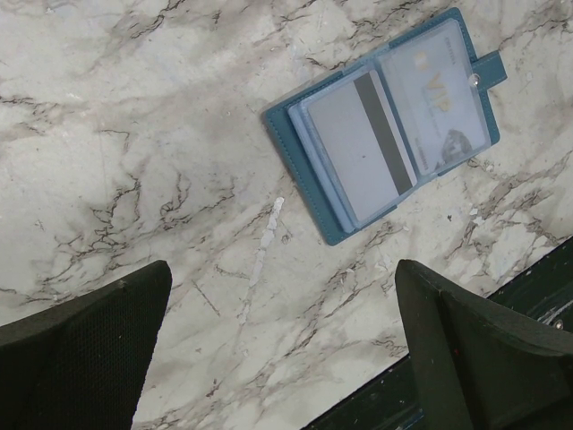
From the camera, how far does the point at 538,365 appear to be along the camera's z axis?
6.1 centimetres

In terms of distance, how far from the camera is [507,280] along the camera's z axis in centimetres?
34.4

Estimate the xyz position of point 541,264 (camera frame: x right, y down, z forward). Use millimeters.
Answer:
(242, 47, 356)

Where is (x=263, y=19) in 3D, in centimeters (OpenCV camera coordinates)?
(-1.3, -11.6, 23.2)

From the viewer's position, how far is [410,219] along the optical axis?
0.296m

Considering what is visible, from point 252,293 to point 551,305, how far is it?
0.303 m

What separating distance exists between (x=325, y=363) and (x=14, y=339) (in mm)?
253

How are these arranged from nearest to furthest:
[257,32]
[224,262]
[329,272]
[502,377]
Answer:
[502,377] → [257,32] → [224,262] → [329,272]

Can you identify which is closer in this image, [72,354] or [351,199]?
[72,354]

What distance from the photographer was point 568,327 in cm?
38.2

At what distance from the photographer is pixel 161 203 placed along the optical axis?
9.22 inches

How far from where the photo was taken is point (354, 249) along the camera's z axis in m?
0.284

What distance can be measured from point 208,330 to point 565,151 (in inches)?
13.37

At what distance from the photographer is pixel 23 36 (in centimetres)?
19.7

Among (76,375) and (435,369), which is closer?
(76,375)

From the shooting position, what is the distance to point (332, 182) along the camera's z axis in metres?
0.252

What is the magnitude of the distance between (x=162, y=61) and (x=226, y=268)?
129 millimetres
